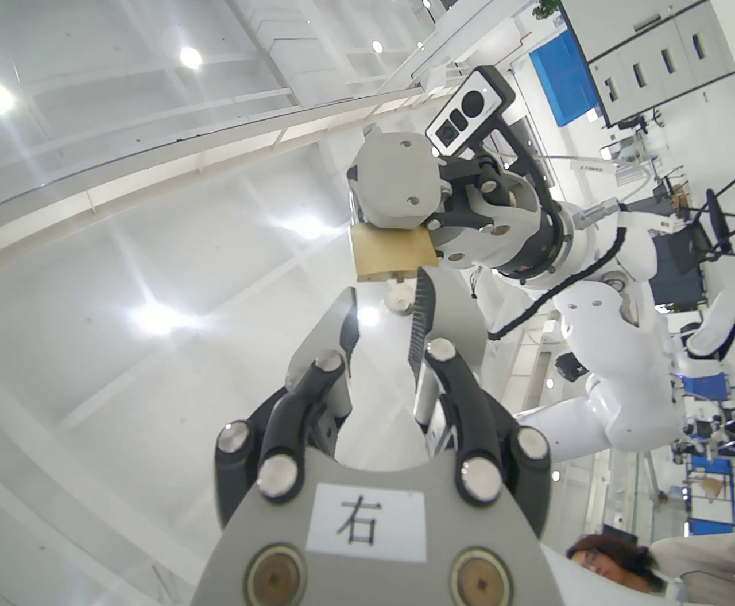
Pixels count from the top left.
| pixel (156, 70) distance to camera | 3.4 m |
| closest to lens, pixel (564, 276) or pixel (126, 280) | Pixel (564, 276) |
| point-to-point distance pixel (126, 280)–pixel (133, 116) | 2.2 m |
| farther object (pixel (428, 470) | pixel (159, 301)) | Pixel (159, 301) |
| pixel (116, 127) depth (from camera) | 3.2 m |
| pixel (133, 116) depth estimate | 3.3 m |
